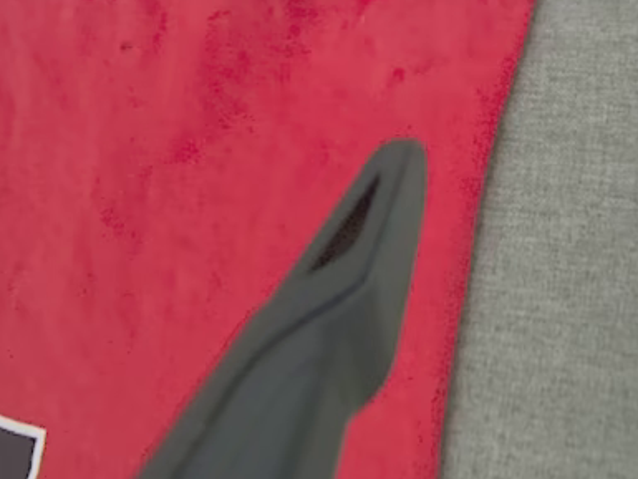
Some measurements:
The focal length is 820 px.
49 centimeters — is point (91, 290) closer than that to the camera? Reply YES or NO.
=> YES
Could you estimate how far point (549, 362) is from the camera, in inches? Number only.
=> 7.1
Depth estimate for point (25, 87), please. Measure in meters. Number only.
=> 0.257
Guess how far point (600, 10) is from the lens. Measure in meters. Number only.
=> 0.184
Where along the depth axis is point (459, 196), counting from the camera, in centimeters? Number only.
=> 19.5
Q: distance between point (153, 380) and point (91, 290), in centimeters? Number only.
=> 3.0
